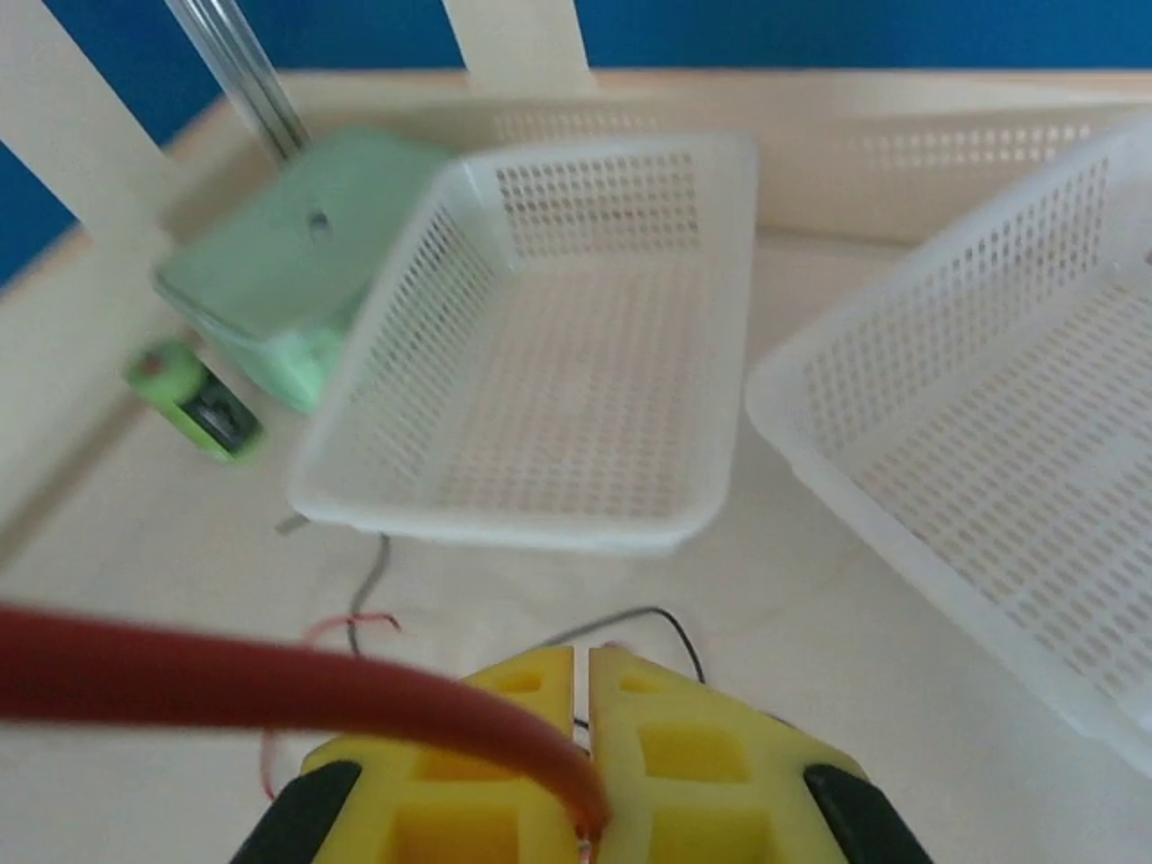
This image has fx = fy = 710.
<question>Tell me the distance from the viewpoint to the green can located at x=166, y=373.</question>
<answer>Looks like 51.7 centimetres.</answer>
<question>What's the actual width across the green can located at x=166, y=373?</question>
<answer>I'd put it at 4.8 centimetres.</answer>
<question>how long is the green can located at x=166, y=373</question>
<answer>I'd guess 10.9 centimetres.</answer>
